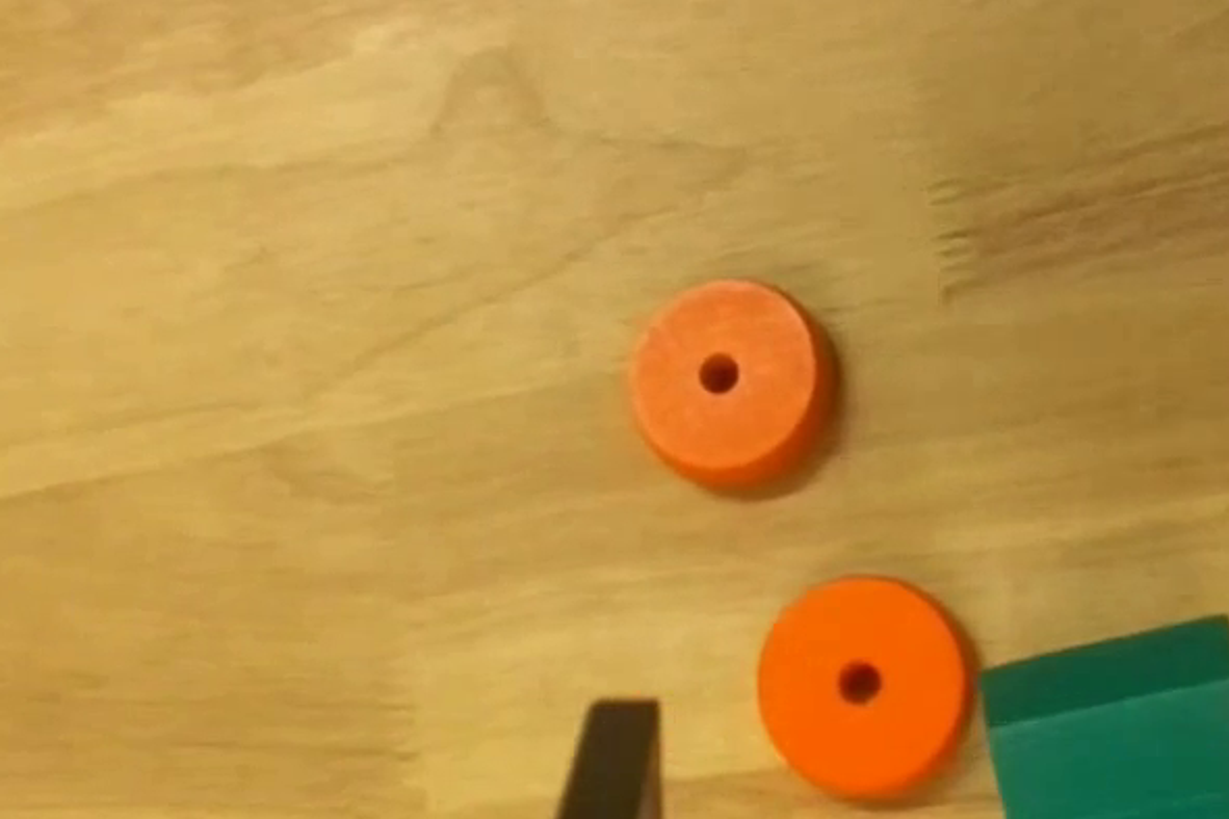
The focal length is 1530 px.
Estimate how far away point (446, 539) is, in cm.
28.9
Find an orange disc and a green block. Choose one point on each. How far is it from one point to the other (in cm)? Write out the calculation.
Orange disc: pixel (861, 670), depth ≈ 25.8 cm
Green block: pixel (1130, 753), depth ≈ 21.6 cm
Gap in the image plane ≈ 3.7 cm
Depth gap = 25.8 - 21.6 = 4.2 cm
Distance = sqrt(gap in the image plane^2 + depth gap^2) = sqrt(3.7^2 + 4.2^2) = 5.6 cm
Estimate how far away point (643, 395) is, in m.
0.27
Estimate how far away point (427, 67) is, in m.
0.30
